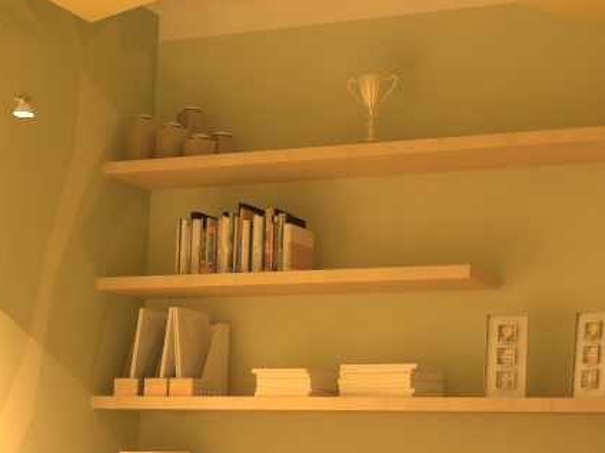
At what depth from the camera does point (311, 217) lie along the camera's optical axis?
440cm

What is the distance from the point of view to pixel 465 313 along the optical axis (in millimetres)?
4097

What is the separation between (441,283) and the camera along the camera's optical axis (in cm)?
395

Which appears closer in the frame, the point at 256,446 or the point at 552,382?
the point at 552,382

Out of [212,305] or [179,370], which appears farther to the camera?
[212,305]

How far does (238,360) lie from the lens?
443 cm

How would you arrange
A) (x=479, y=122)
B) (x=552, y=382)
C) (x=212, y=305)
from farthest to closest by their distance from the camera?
(x=212, y=305) → (x=479, y=122) → (x=552, y=382)

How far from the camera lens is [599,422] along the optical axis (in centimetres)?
385

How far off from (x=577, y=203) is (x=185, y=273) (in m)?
1.33

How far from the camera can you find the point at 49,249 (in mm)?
4149

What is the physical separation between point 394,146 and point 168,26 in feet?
4.04

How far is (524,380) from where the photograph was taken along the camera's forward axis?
3.81 m

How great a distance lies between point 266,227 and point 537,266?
35.5 inches

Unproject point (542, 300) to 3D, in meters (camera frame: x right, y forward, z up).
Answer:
(0.77, 3.99, -0.24)

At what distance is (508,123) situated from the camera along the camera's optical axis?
4.14 metres

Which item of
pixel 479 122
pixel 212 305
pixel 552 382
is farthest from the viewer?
pixel 212 305

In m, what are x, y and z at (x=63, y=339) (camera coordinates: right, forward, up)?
(-0.77, 4.19, -0.37)

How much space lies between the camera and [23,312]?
13.2 ft

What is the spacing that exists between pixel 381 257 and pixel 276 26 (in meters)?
0.95

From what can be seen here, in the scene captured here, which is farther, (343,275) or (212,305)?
(212,305)

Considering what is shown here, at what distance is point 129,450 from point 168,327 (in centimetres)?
53

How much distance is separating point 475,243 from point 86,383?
4.51 feet

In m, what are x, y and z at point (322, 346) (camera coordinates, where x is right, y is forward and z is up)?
(0.07, 4.30, -0.41)
